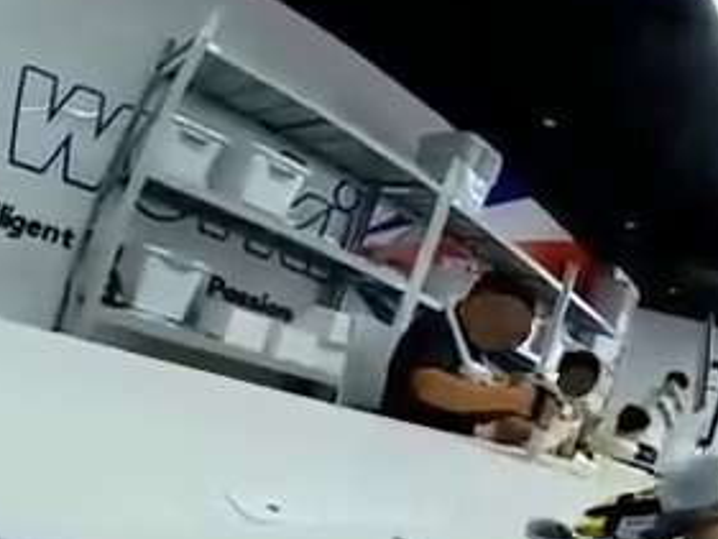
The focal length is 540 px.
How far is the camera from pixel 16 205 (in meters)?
2.114

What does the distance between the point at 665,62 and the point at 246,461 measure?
301.6 cm

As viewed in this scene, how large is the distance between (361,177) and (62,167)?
67.62 inches

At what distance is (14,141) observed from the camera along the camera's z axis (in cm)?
206.1

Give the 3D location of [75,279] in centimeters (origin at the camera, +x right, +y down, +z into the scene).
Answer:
(-134.0, -0.1, 231.8)

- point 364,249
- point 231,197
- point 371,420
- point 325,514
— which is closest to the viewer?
point 325,514

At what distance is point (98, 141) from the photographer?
2.330 metres

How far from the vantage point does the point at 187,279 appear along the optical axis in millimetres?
2239

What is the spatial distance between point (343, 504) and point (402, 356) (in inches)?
47.31

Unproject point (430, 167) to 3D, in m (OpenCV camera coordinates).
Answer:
(0.436, -0.640, 3.284)

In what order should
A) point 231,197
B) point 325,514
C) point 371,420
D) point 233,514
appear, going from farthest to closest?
point 231,197, point 371,420, point 325,514, point 233,514

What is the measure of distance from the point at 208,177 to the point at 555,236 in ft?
12.551

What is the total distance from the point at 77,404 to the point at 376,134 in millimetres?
3128

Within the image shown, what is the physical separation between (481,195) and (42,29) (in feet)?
8.489

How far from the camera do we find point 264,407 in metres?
0.834

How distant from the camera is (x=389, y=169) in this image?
9.607ft

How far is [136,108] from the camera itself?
242.8cm

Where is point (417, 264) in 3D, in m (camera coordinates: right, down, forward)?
(0.302, -0.030, 2.793)

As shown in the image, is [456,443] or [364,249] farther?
[364,249]

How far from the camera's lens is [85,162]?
2.304 meters

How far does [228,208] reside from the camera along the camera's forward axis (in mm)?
2096

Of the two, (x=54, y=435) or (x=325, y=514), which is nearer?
(x=54, y=435)

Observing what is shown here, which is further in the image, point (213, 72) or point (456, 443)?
point (213, 72)
